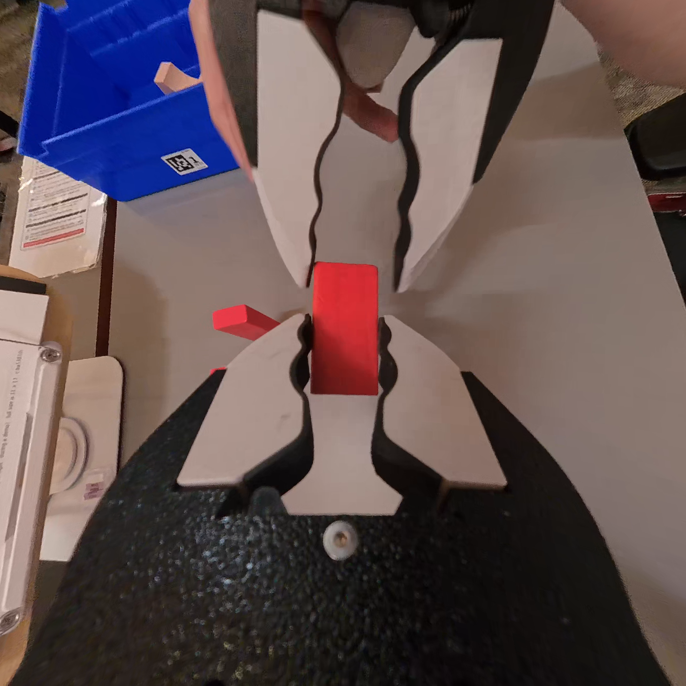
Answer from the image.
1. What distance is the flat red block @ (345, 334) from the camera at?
128 mm
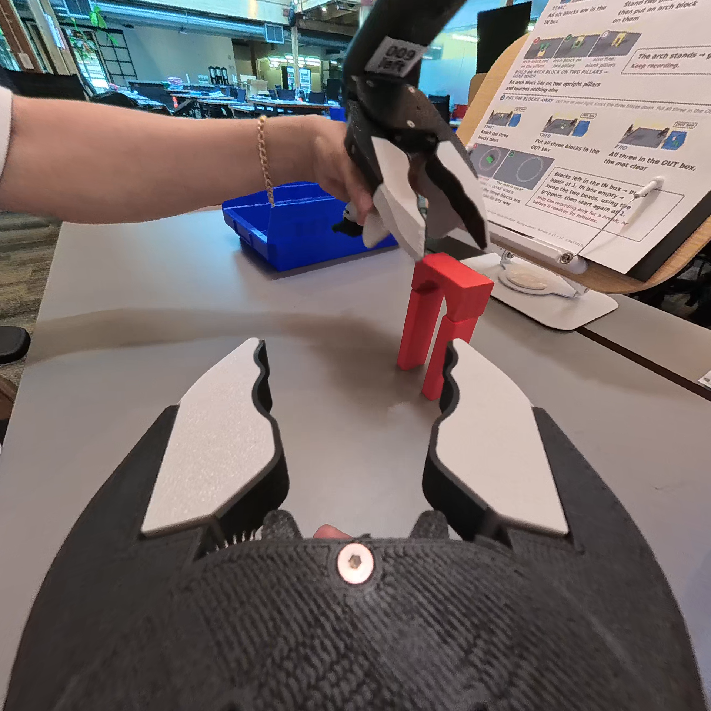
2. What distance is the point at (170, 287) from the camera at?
427 mm
